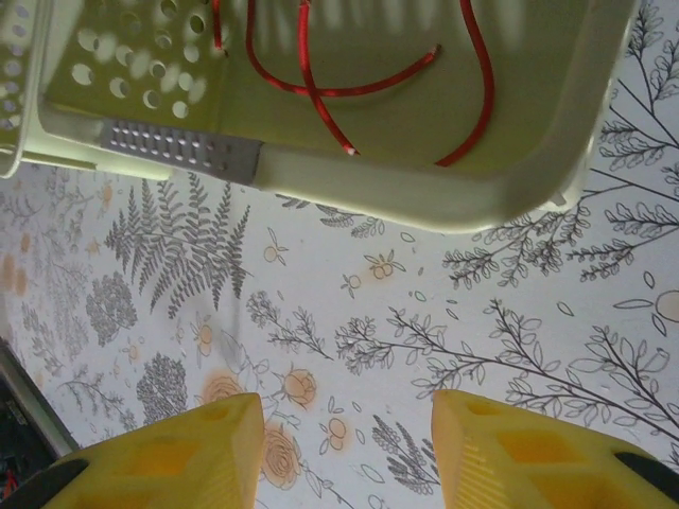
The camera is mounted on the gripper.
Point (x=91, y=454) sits 6.7 cm from the camera.
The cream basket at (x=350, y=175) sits 7.9 cm from the camera.
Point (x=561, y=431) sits 7.0 cm from the camera.
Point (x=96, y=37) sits 18.1 cm from the camera.
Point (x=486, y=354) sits 14.4 cm from the camera.
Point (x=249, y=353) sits 21.3 cm from the camera.
